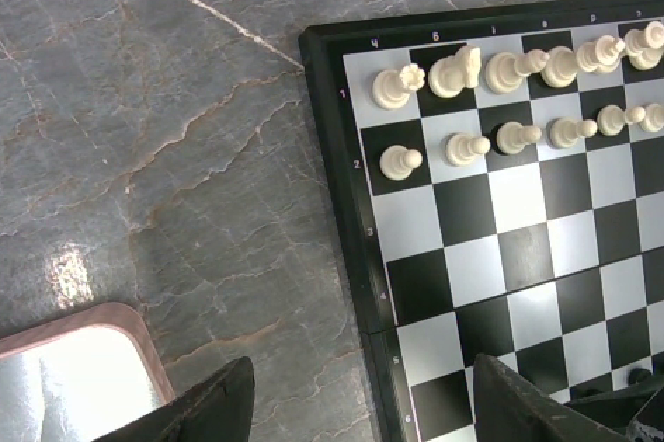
Question: Does the left side of the frame lie nearer to the black-and-white checked chessboard seen at x=527, y=260 than the right side does?
Answer: No.

Question: The black-and-white checked chessboard seen at x=527, y=260 would vanish from the frame earliest under a pan in which direction, left or right?
Answer: Left.

